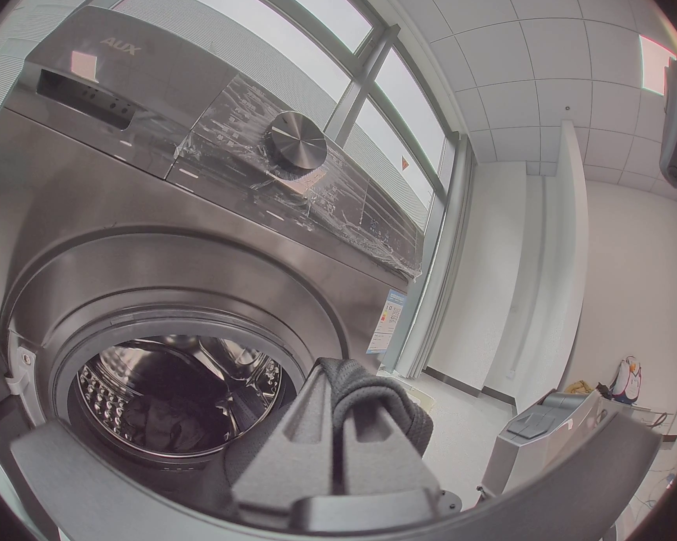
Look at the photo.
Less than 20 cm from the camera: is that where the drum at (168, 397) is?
No.

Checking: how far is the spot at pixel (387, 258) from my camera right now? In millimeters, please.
About 281 mm.

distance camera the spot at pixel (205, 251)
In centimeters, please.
About 14.7 cm.

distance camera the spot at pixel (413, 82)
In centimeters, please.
About 139.9 cm.

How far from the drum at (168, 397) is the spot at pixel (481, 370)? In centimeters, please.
About 250.5 cm.

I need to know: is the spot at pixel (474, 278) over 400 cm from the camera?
No.

